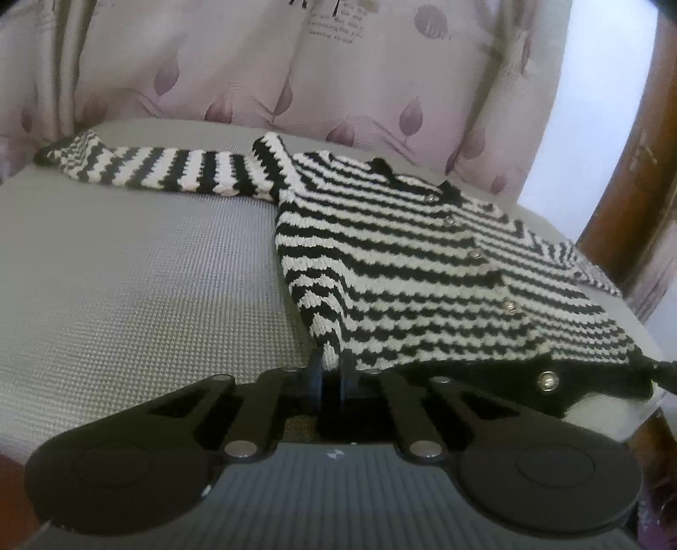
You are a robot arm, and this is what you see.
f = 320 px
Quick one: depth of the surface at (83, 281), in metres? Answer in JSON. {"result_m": 0.186}
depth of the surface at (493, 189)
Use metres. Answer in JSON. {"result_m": 0.763}
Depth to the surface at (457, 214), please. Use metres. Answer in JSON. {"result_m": 0.490}
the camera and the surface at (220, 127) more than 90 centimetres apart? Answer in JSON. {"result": false}
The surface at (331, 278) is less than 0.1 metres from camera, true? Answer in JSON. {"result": false}
